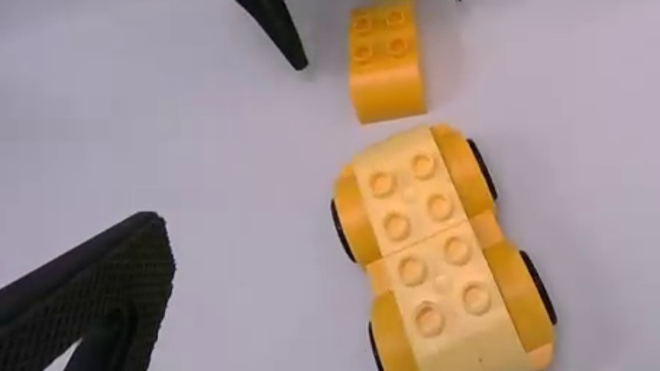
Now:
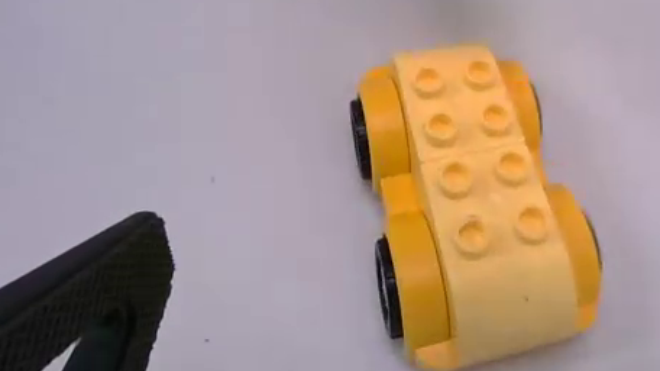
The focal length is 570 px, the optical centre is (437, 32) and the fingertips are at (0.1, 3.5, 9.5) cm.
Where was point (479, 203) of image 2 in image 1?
[432, 287]
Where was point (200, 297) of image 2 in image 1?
out of view
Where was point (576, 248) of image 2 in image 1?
[521, 304]
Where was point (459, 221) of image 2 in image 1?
[416, 308]
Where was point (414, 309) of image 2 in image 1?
out of view
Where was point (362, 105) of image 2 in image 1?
[336, 207]
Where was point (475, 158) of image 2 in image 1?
[426, 245]
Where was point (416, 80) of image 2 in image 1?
[369, 185]
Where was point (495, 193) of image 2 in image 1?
[444, 274]
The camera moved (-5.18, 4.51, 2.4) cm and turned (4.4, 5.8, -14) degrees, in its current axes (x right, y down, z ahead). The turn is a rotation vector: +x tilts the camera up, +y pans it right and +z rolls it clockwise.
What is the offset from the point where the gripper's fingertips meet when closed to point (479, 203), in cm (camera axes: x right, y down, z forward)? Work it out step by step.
In image 1: (432, 287)
Lens distortion: small
Corrected for the turn = (432, 287) rotated by (-4.4, -5.8, 14) degrees = (303, 328)
Shift in x = 303 − 479 = -176 px
Pixels from centre = 303 − 437 = -134 px
Depth = (focal length × move right − pixels from centre × move ahead) / shift = (570 × (-5.18) − (-134) × 2.4) / (-176) = (-2952.6 − (-321.6)) / (-176) = -2631 / (-176) = 14.9 cm
Right of the camera = (x − centre x) × depth / focal length = (479 − 437) × 14.9 / 570 = 1.1 cm
Down from the camera = (y − centre y) × depth / focal length = (203 − 32) × 14.9 / 570 = 4.5 cm
From the fingertips = (right, down, depth) − fingertips = (1.1, 4.5, 14.9) − (0.1, 3.5, 9.5) = (1.0, 1.0, 5.4) cm
Would the fingertips close on that exact spot? no
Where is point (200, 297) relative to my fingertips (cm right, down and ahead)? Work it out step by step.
In image 1: out of view, so can't triangulate
Estimated depth ≈ 16.6 cm
Right of the camera = (x − centre x) × depth / focal length = (200 − 437) × 16.6 / 570 = -6.9 cm
Down from the camera = (y − centre y) × depth / focal length = (297 − 32) × 16.6 / 570 = 7.7 cm
From the fingertips = (right, down, depth) − fingertips = (-6.9, 7.7, 16.6) − (0.1, 3.5, 9.5) = (-7.0, 4.2, 7.1) cm
Would the fingertips close on that exact spot? no
